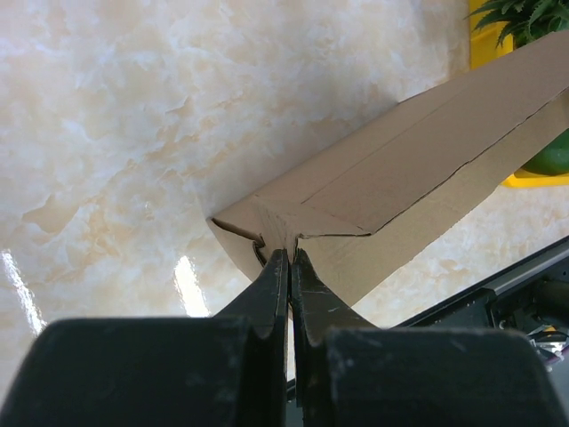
I want to know how far the point at column 36, row 151 is from the point at column 143, row 160. [mm] A rough figure will do.
85 mm
What's the distance to the point at column 9, row 111 from the camera position, in mm? A rough figure will do.
284 mm
closer to camera: the point at column 45, row 137 or the point at column 306, row 117?
the point at column 45, row 137
What is the true 3D distance from the point at column 306, row 117 to the point at column 9, row 111, in mm? A rough figure will do.
266 mm
